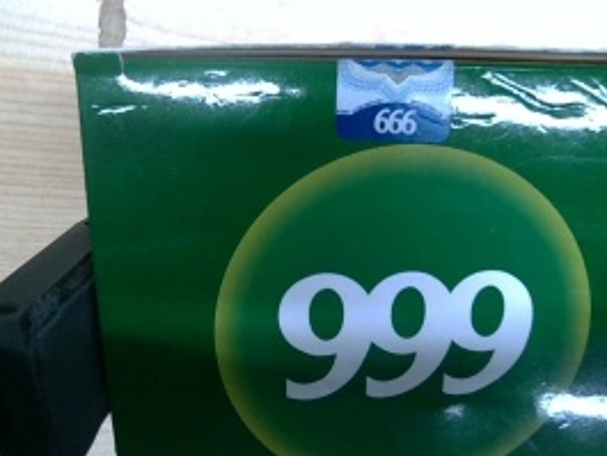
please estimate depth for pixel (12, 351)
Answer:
around 2.5 inches
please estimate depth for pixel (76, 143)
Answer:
around 6.9 inches
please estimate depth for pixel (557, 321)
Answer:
around 2.7 inches
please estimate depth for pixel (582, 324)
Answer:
around 2.8 inches
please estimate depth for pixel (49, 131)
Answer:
around 6.8 inches
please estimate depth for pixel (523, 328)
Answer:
around 2.7 inches
